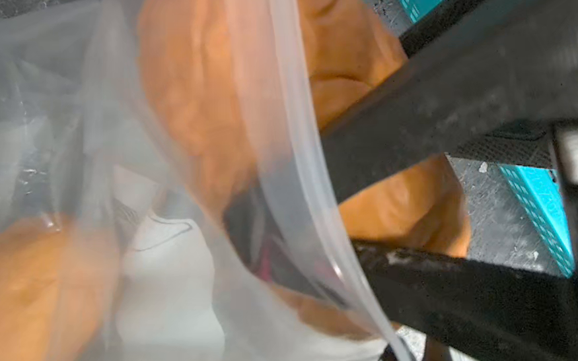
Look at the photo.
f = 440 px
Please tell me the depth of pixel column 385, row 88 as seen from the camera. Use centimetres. 7.2
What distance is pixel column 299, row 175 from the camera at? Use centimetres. 8.6
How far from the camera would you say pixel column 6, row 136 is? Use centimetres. 29.6
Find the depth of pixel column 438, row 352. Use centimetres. 8.7
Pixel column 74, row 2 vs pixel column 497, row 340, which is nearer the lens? pixel column 497, row 340
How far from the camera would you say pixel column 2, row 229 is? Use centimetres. 28.6
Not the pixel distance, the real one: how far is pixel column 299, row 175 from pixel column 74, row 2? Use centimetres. 27.0
